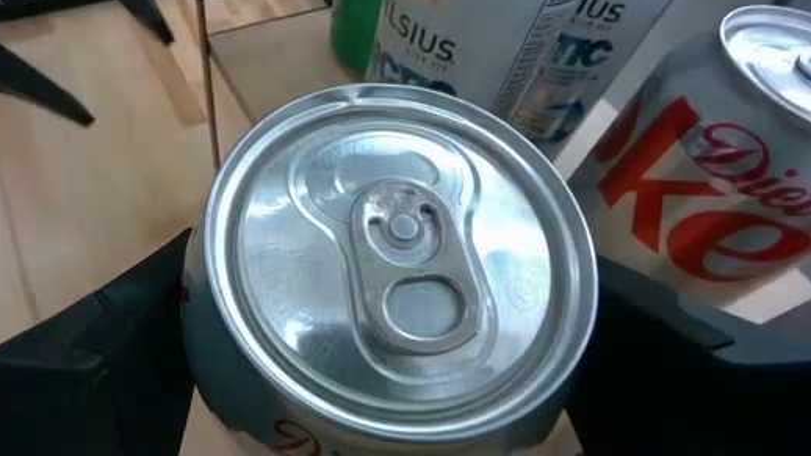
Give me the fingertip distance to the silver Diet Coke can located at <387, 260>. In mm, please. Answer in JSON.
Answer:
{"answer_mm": 44}
